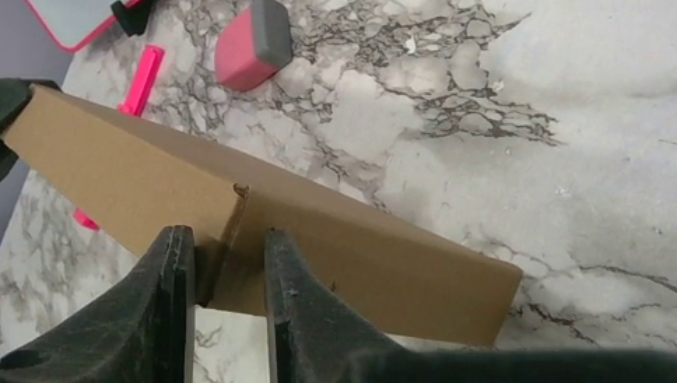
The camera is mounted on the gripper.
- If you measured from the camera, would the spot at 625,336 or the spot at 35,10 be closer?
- The spot at 625,336.
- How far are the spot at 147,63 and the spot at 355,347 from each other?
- About 44.1 centimetres.
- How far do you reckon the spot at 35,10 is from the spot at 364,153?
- ~42.9 centimetres
